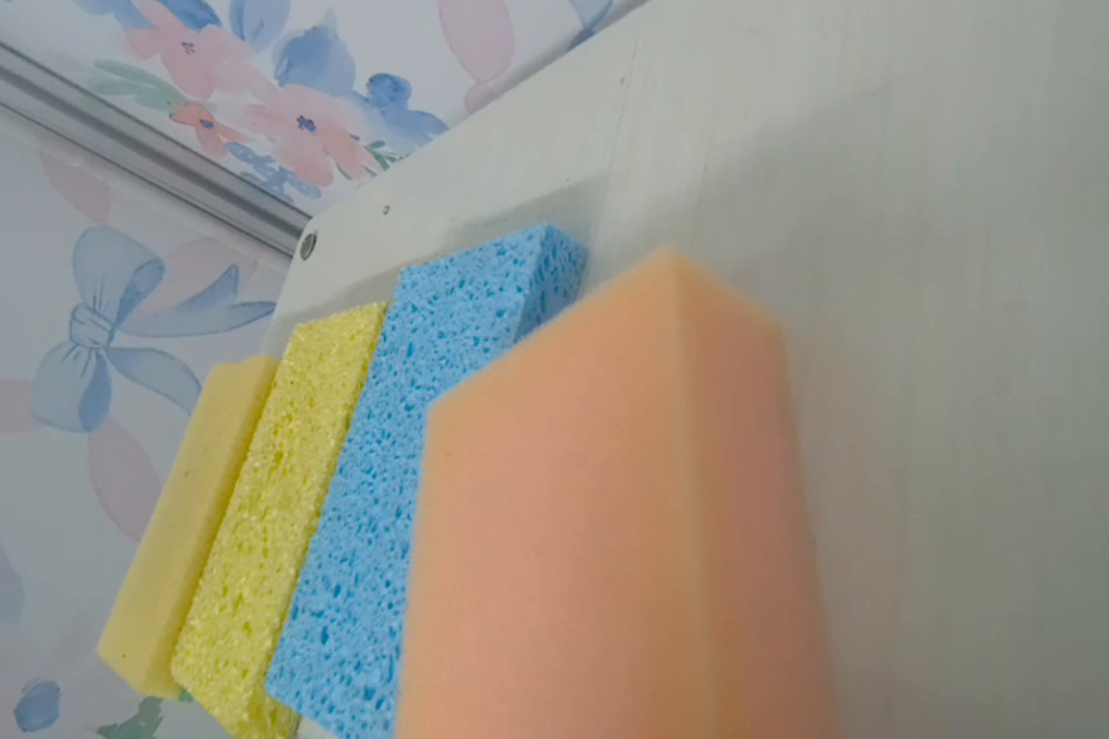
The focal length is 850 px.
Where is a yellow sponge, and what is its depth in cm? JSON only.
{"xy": [294, 449], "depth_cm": 28.0}
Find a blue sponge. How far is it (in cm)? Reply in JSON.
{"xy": [471, 301], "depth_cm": 22.7}
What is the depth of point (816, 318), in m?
0.150
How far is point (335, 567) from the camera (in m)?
0.228
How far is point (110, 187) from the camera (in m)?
0.647
